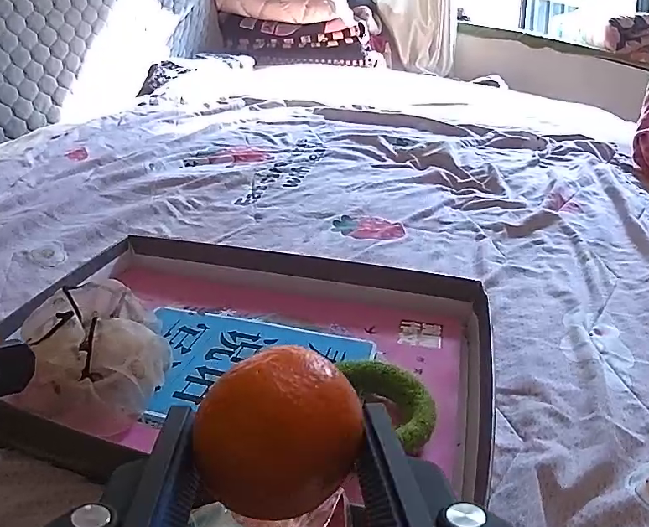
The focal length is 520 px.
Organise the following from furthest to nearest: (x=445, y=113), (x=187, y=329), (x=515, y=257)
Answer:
(x=445, y=113)
(x=515, y=257)
(x=187, y=329)

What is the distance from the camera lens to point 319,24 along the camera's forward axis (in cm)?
185.5

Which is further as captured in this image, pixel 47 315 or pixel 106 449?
pixel 47 315

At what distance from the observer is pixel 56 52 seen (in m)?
1.001

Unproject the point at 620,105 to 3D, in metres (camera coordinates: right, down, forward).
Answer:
(1.731, -0.920, 2.536)

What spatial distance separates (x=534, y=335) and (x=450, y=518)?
328 millimetres

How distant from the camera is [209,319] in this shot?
369 millimetres

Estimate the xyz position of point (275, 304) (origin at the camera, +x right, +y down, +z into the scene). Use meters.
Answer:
(-0.037, 0.031, 0.392)

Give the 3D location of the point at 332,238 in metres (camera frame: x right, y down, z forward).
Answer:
(0.008, -0.025, 0.514)

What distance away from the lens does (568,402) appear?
0.298 metres

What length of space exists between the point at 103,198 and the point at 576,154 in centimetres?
77.5

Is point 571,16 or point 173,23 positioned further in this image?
point 571,16

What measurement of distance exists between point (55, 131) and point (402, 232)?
0.682m

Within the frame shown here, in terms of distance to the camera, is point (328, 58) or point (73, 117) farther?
point (328, 58)

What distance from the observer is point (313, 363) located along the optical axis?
10.9cm

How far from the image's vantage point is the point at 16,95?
2.927 ft

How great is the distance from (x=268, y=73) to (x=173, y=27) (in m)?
0.361

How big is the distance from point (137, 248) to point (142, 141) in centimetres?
39.8

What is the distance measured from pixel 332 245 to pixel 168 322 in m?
0.191

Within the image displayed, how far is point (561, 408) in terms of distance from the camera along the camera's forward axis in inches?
11.55

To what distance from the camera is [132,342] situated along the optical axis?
0.261m

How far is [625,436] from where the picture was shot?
269 millimetres

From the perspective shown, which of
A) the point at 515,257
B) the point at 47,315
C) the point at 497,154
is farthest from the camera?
the point at 497,154
